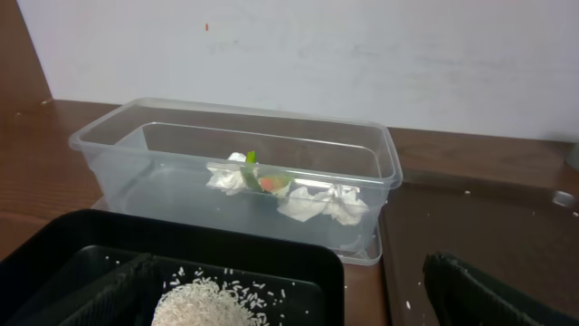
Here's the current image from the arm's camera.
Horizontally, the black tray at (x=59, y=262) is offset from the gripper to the left.
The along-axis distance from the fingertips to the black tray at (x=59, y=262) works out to 13.6 centimeters.
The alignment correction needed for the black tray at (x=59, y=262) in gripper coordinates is 22.1 centimeters left and 13.4 centimeters down.
